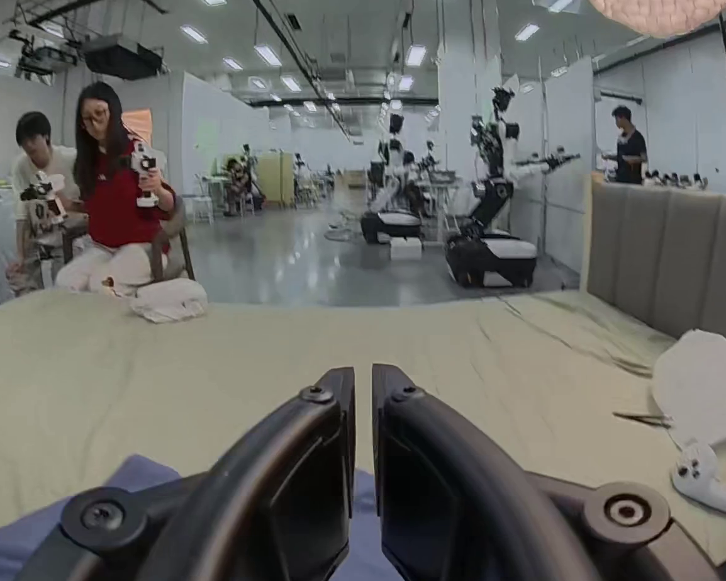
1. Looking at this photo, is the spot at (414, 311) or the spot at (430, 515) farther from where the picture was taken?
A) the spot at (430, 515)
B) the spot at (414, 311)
B)
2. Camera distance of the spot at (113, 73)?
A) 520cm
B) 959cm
A)
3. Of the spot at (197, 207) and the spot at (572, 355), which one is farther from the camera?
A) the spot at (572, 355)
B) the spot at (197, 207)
B)
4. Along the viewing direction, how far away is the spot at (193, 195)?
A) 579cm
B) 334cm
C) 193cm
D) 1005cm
A)
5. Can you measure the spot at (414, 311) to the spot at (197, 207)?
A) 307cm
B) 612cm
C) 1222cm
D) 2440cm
B)
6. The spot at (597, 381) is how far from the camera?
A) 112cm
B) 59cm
B)
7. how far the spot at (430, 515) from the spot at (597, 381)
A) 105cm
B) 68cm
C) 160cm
B)
